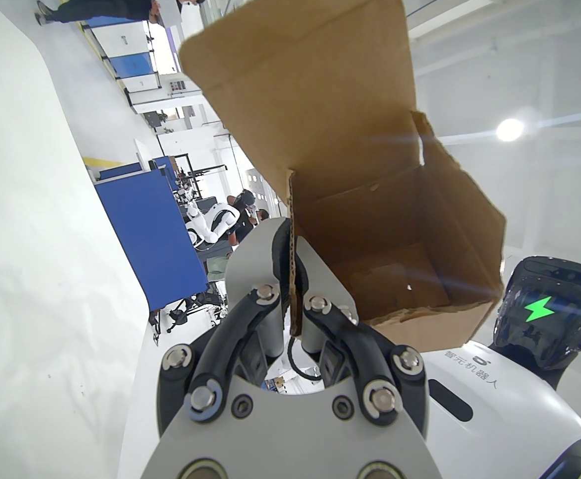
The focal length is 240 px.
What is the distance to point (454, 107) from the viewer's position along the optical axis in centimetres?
427.1

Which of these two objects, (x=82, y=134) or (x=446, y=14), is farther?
(x=446, y=14)

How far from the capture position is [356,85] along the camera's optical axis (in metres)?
0.110

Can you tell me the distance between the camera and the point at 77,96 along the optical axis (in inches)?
97.87

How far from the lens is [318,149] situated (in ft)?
0.433

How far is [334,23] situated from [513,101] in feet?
17.871

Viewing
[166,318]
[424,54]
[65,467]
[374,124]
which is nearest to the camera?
[374,124]

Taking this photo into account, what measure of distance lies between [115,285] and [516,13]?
580.1 centimetres

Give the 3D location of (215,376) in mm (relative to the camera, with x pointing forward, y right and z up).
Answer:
(62, -20, -37)

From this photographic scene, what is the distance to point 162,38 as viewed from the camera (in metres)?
4.466

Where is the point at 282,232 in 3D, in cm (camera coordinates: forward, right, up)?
(12.1, -0.4, 0.4)

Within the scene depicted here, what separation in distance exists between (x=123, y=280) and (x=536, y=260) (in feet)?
2.779

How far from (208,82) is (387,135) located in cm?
9.5

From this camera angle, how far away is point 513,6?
3.088 m

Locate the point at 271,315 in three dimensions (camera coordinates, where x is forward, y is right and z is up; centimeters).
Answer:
(8.6, -0.7, -2.8)

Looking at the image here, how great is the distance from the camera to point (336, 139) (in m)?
0.128

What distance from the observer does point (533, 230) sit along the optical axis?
152.59 inches

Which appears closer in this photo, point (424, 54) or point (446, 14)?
point (446, 14)

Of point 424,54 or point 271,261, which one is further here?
point 424,54

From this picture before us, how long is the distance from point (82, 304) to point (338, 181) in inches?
14.87

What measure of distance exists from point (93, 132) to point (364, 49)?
371.5 centimetres

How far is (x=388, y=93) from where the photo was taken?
0.371 feet

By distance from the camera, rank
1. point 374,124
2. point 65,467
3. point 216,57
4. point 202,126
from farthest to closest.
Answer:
point 202,126
point 65,467
point 374,124
point 216,57
